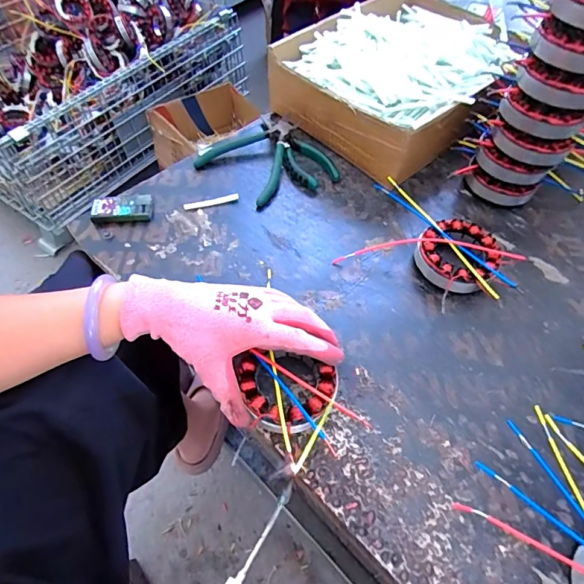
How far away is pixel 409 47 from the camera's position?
559mm

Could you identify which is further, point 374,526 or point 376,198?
point 376,198

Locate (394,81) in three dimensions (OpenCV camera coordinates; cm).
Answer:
(12.7, -26.2, 52.5)

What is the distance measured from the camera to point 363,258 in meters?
0.48

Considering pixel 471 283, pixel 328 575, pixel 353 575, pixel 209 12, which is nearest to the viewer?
pixel 471 283

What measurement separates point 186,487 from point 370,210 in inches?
26.64

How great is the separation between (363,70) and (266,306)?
359 millimetres

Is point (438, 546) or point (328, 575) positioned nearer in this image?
point (438, 546)

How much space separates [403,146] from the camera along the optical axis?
486 millimetres

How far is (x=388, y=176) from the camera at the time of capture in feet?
1.73

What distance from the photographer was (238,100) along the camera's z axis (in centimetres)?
121.5

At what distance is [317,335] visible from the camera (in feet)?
1.19

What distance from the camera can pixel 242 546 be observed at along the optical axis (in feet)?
2.62

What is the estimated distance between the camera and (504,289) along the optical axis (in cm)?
46.1

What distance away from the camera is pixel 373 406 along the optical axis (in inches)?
15.24

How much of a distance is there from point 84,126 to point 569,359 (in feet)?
3.73

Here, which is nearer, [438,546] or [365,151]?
[438,546]

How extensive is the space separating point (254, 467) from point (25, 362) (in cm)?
51.2

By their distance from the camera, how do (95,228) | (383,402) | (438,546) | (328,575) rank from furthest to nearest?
(328,575), (95,228), (383,402), (438,546)

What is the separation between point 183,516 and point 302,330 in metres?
0.67

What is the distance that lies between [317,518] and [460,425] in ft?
1.37

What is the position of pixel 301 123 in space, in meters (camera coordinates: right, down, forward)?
(0.013, -0.227, 0.571)

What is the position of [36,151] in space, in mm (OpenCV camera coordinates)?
(-601, -332, 993)
